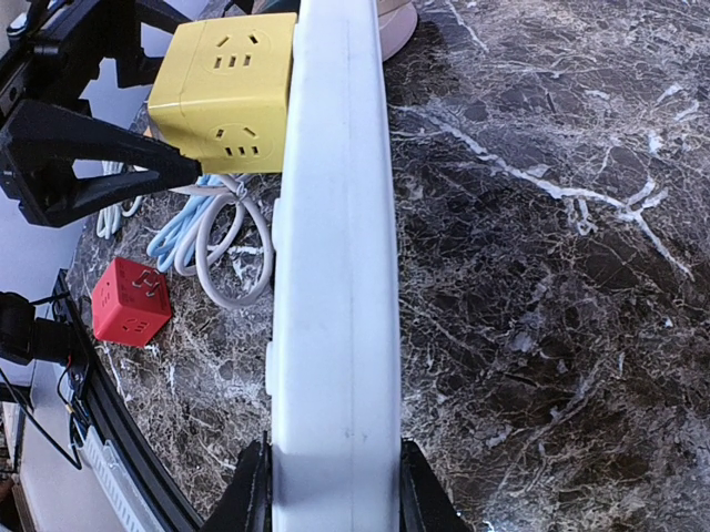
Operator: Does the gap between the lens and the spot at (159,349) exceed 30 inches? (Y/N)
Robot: N
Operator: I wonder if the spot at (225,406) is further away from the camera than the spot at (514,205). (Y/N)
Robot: Y
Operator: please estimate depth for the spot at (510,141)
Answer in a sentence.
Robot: Relative to the camera, the spot at (510,141) sits at a depth of 8.1 inches.
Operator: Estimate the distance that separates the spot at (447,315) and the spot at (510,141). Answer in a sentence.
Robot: The Euclidean distance from the spot at (447,315) to the spot at (510,141) measures 4.4 inches.
